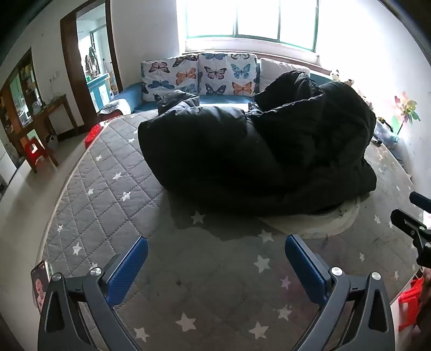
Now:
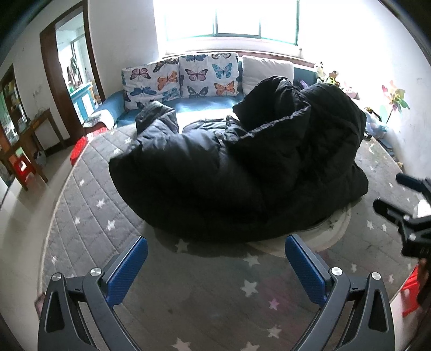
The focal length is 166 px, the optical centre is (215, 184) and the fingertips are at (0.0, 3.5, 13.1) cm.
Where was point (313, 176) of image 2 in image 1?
[327, 162]
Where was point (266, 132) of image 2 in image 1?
[287, 110]
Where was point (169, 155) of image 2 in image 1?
[201, 119]
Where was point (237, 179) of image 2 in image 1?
[261, 149]
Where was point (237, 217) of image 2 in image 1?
[257, 188]
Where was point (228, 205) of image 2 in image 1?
[250, 174]
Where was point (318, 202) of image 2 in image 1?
[332, 187]
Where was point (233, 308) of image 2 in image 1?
[244, 285]
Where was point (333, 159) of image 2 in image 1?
[346, 148]
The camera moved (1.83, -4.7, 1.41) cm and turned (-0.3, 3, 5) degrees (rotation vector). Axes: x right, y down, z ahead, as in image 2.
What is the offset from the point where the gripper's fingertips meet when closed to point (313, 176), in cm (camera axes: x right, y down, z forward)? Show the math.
Match in image 1: (327, 162)
Lens distortion: too large to triangulate
Depth ≈ 24.1 cm
Right of the camera ≈ 16.4 cm
Down from the camera ≈ -1.4 cm
From the fingertips = (right, down, depth) - fingertips = (16.4, -1.4, 24.1) - (0.0, 3.5, 13.1) = (16.4, -4.9, 11.0) cm
If I closed now, would that point be between the fingertips? no
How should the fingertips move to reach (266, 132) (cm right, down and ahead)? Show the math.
Match in image 1: (287, 110)
Lens distortion: too large to triangulate
Depth ≈ 17.8 cm
Right of the camera ≈ 5.9 cm
Down from the camera ≈ -6.0 cm
From the fingertips = (right, down, depth) - fingertips = (5.9, -6.0, 17.8) - (0.0, 3.5, 13.1) = (5.9, -9.5, 4.7) cm
If I closed now, would that point be between the fingertips? no
